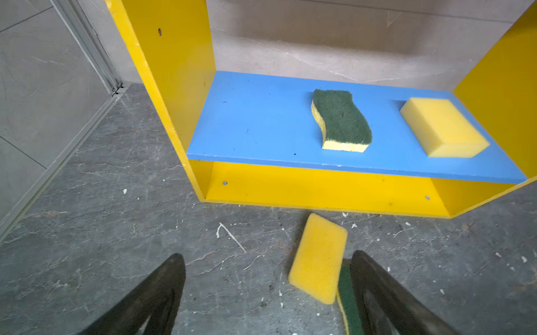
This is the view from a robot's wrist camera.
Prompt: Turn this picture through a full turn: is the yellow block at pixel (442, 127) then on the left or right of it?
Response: right

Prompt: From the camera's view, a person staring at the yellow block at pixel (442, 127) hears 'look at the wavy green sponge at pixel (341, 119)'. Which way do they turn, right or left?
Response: left

